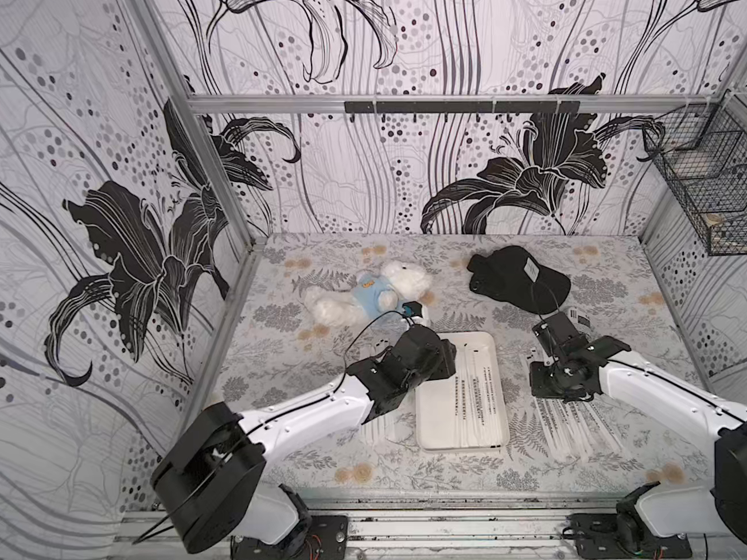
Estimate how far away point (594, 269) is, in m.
1.17
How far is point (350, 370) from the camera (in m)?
0.61
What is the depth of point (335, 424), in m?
0.55
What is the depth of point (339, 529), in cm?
76.2
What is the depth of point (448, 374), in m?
0.75
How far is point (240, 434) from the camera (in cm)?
45.4
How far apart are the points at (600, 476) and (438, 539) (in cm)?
33.6
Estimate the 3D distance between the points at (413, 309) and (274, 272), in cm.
57.0
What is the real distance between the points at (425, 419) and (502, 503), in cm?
21.6
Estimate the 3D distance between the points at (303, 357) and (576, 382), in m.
0.63
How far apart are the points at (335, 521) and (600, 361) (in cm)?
55.6
